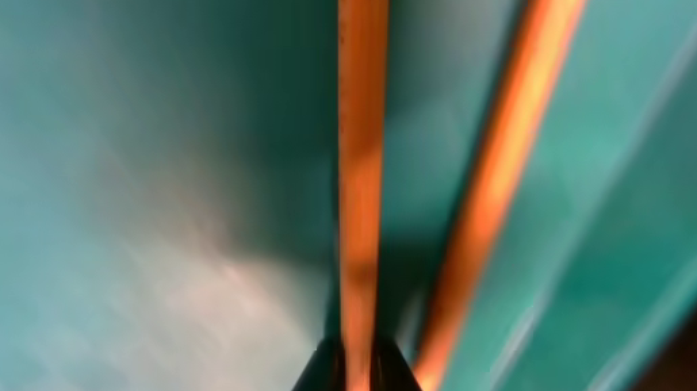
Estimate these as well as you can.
Which has more distance from the camera: point column 106, row 294 or point column 290, row 30? Answer in a sentence.
Answer: Of point column 290, row 30 and point column 106, row 294, the camera is farther from point column 106, row 294.
i need the depth for point column 353, row 4
Round it. Answer in a sentence.
Answer: The z-distance from the camera to point column 353, row 4 is 6 centimetres.
Going by depth from the camera, is point column 62, row 282 the nearer one relative to point column 509, row 95? (Y/N)
Answer: N.
